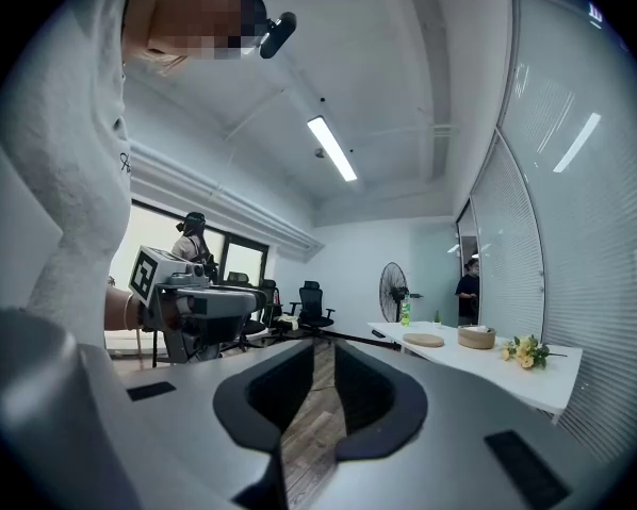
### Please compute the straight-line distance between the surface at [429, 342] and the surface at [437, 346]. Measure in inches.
1.7 in.

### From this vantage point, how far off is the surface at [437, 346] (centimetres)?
58.8 cm.

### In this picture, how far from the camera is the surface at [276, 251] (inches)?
122.3 in.

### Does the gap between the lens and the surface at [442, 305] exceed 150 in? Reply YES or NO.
NO.

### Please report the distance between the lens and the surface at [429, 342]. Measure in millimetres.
616 mm.

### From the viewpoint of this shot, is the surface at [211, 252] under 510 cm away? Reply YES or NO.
YES.

